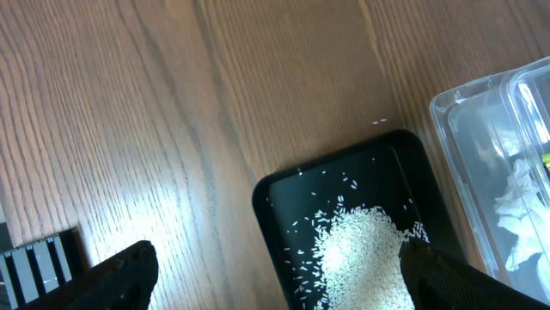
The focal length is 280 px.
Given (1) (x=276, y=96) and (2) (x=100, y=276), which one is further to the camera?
(1) (x=276, y=96)

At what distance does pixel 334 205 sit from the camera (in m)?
0.32

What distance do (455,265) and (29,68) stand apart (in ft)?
1.38

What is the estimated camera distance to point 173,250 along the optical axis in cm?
30.4

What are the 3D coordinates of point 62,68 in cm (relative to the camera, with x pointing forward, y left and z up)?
(31.2, 24.2, 9.9)

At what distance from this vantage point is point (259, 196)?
31.0cm

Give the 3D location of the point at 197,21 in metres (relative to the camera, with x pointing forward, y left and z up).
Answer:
(0.325, 0.093, 0.158)

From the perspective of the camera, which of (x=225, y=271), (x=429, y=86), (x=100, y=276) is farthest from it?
(x=429, y=86)

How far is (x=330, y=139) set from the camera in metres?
0.32

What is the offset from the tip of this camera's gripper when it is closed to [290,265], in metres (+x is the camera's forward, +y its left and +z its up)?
(0.213, -0.017, -0.087)

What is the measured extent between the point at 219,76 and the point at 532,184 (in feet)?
1.19

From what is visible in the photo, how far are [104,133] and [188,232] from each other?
146mm

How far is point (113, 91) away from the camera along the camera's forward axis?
0.31m

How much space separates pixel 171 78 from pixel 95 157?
4.74 inches

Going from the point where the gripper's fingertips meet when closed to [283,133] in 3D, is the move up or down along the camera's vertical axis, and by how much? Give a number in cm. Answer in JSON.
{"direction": "up", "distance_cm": 6.0}

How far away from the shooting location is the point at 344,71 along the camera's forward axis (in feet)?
1.09

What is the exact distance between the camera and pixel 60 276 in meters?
0.29

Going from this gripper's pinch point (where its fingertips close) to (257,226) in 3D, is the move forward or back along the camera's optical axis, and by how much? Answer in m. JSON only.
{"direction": "forward", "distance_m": 0.216}

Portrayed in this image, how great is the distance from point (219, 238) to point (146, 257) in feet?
0.75

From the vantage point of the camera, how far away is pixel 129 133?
0.31 m

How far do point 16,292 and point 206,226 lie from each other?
0.20 meters

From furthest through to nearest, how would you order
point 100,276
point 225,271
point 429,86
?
point 429,86 > point 225,271 > point 100,276

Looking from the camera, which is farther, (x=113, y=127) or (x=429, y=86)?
(x=429, y=86)

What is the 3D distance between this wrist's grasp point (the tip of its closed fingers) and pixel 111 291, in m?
0.05

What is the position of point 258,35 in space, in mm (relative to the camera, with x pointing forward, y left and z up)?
(328, 22, 141)

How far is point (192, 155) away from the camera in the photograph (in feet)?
1.03
